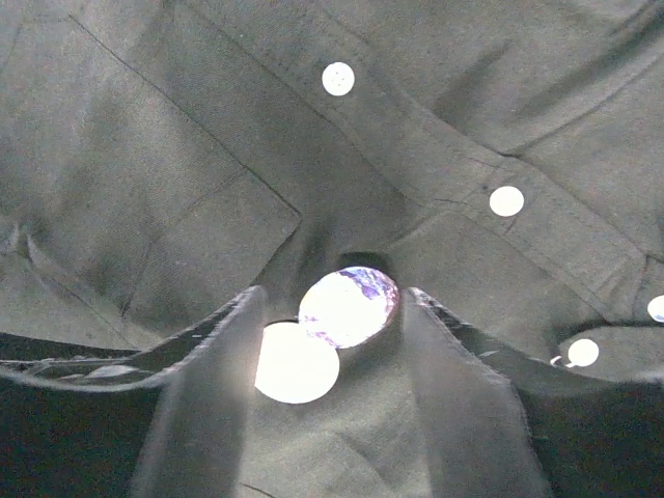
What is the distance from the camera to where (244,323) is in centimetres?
11.6

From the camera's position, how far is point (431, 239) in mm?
156

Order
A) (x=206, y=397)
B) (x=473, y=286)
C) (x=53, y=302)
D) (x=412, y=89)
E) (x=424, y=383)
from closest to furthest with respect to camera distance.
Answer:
(x=206, y=397) → (x=424, y=383) → (x=412, y=89) → (x=473, y=286) → (x=53, y=302)

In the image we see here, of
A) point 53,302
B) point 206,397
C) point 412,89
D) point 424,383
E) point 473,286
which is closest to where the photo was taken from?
point 206,397

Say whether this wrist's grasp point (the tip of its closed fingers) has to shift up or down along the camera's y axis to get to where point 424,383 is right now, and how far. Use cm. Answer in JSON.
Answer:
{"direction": "down", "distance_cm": 2.0}

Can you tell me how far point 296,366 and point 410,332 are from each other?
6.2cm

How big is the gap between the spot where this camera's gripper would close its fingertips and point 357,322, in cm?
1.5

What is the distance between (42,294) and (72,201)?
51 mm

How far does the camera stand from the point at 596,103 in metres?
0.13

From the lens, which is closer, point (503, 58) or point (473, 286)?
point (503, 58)

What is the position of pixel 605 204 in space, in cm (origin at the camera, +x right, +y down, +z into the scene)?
(9.8, -1.7, 14.7)

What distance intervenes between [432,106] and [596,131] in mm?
58

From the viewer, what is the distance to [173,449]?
67 mm

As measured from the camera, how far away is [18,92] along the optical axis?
0.16 m

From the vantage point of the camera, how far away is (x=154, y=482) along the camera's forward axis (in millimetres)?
66

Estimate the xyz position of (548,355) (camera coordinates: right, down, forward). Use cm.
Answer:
(8.8, 4.3, 16.7)

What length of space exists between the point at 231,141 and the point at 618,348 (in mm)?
170

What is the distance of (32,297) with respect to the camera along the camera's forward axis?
187 millimetres

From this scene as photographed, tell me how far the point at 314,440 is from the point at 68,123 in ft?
0.56

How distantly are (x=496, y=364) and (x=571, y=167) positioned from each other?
98mm

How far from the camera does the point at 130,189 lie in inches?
6.49

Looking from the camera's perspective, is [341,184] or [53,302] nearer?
[341,184]

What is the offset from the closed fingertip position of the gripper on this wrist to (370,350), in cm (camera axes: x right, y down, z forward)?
(1.6, 2.4, 2.1)

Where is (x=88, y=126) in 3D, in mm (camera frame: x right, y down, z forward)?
(-98, -50, 159)

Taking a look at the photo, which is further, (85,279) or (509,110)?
(85,279)

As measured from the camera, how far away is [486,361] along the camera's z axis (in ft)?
0.27

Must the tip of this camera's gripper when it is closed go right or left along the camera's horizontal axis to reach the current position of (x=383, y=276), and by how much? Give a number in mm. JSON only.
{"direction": "right", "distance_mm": 19}
